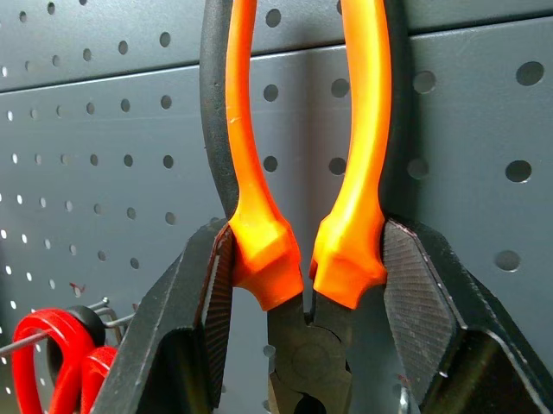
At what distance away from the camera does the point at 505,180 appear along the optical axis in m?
0.09

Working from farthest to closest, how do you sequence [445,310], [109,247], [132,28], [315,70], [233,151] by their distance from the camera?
[109,247] → [132,28] → [315,70] → [233,151] → [445,310]

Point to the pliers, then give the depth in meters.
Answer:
(246,172), 0.082 meters

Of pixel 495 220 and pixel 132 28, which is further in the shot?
pixel 132 28

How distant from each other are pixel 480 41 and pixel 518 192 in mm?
43

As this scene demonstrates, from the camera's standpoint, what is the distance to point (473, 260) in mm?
99

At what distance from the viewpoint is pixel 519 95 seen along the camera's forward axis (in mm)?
88

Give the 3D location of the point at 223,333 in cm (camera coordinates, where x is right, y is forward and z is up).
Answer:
(-1.0, 7.3, -2.8)

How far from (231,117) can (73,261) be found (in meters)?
0.15

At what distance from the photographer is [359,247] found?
82mm

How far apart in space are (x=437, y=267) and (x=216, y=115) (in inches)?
2.39

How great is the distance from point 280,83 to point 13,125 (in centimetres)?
16.9

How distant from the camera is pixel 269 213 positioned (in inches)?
3.28

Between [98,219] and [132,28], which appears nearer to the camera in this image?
[132,28]

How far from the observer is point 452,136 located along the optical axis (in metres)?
0.10

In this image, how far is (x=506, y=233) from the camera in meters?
0.10

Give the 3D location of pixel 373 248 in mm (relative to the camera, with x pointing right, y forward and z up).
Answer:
(26, 84, -11)

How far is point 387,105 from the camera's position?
8.2 cm
